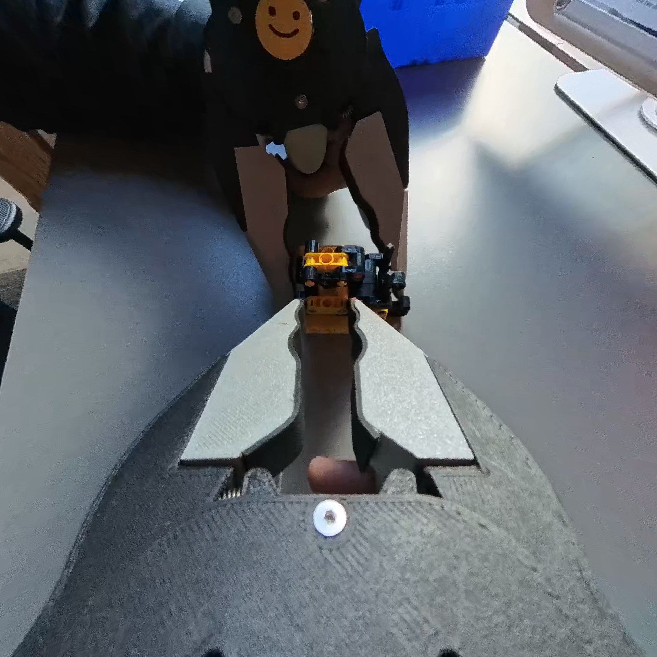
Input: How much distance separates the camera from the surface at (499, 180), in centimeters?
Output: That's 24.8 cm.
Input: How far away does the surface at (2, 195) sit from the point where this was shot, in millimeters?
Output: About 1311 mm.
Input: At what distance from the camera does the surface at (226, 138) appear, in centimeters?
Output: 14.0 cm, roughly.
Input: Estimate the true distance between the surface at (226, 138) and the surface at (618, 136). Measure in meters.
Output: approx 0.369 m
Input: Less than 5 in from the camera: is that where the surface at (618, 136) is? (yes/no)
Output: no
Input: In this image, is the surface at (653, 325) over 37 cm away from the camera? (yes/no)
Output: no
